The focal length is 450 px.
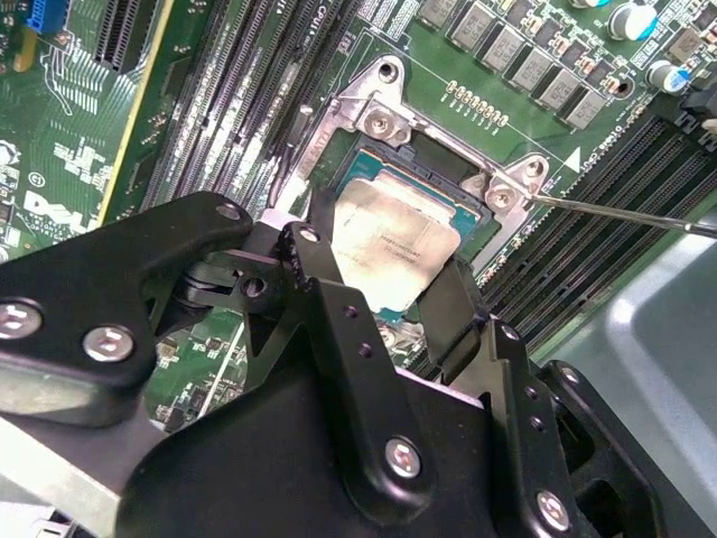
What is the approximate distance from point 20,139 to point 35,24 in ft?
0.138

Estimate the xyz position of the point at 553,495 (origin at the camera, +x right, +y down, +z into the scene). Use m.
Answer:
(0.033, 0.038, 0.073)

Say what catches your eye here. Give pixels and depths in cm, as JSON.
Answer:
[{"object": "thin metal retention lever", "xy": [629, 213], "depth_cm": 14.8}, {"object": "cpu", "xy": [388, 241], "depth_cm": 14.7}]

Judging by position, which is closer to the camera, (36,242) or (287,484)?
(287,484)

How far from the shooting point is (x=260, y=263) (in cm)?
10.8

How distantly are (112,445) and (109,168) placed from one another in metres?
0.112

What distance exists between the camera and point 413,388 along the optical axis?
0.289ft

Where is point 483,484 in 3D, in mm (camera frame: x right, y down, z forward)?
(22, 38, 76)

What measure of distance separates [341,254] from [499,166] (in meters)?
0.059

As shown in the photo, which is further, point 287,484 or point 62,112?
point 62,112

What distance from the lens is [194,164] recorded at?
0.142 m

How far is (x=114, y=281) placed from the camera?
0.241ft

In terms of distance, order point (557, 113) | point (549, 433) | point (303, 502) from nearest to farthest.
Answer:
point (303, 502) → point (549, 433) → point (557, 113)

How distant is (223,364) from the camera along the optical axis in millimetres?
194

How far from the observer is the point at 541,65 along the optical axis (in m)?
0.120

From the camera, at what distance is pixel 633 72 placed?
0.128 meters

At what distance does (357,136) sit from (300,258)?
0.053 meters

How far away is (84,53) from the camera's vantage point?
126 mm
